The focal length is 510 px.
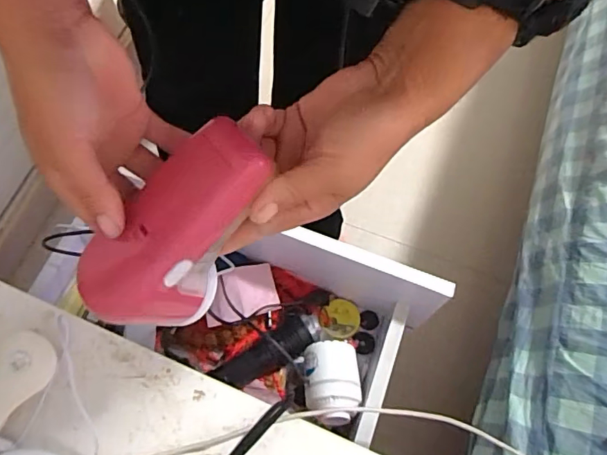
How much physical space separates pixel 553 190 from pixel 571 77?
22.8cm

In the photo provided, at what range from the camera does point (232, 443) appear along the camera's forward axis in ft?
1.362

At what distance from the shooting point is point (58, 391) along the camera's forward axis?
41.9cm

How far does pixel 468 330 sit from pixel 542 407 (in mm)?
469

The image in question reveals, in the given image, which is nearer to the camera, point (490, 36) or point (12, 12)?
point (12, 12)

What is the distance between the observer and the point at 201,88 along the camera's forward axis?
59.9cm

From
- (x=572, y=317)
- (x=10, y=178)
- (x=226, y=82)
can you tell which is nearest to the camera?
(x=572, y=317)

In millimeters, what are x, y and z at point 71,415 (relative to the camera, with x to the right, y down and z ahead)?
(-200, 162, 415)

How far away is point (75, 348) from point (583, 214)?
1.793 ft

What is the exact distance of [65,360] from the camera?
0.426m

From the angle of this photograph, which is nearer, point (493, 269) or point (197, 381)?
point (197, 381)

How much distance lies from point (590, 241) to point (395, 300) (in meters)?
0.209

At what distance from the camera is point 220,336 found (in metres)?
0.578

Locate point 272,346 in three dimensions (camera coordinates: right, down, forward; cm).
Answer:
(-3.7, 13.6, 57.1)

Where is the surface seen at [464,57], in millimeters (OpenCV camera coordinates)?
(84, -89, 279)

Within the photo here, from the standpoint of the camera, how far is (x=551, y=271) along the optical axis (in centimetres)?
57.7

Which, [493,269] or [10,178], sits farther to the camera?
[493,269]

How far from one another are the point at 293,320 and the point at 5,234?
1.962ft

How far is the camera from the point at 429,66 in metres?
0.280

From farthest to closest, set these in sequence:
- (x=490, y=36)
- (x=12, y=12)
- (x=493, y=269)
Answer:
(x=493, y=269) > (x=490, y=36) > (x=12, y=12)

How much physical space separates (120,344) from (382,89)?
0.315 meters

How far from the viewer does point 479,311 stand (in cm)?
95.6

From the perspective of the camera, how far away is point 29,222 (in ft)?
2.929
